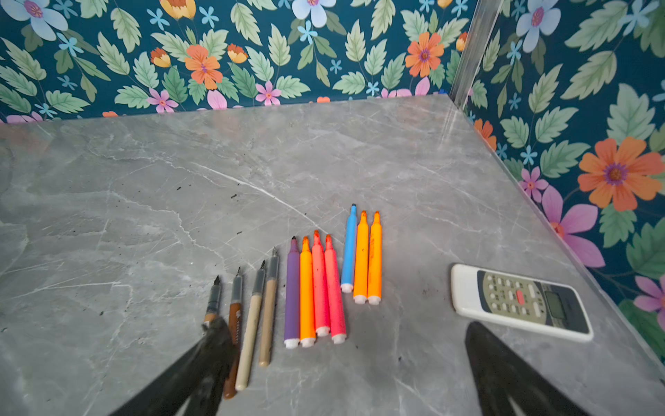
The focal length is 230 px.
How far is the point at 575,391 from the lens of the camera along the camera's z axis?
0.705ft

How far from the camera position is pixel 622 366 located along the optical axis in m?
0.226

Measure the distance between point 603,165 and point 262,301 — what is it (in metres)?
0.468

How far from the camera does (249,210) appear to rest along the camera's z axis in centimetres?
35.2

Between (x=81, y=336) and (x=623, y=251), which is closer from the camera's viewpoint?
(x=81, y=336)

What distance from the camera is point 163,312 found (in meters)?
0.263

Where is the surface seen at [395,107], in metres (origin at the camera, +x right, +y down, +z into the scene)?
(0.107, -0.198, 0.532)

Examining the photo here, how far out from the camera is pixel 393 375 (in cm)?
22.5

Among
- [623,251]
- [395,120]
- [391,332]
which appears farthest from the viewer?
[395,120]

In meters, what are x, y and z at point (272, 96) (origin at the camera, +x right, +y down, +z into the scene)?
(-0.182, -0.236, 0.565)

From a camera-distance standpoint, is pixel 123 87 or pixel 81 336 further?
pixel 123 87

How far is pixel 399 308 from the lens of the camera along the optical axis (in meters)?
0.262

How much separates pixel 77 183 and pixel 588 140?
797mm

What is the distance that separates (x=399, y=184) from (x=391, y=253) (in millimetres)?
122

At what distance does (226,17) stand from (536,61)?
57.1 cm

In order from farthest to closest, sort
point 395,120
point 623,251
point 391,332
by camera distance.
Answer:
point 395,120 → point 623,251 → point 391,332

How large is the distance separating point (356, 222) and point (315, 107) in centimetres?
32.4

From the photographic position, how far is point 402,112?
1.706 feet

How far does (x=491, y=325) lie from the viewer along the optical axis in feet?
0.821

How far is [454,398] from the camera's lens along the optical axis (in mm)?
214

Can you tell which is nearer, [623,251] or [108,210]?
[623,251]

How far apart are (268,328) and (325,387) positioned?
3.03 inches

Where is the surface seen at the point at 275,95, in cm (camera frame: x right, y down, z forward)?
(-17.4, -23.9, 56.4)
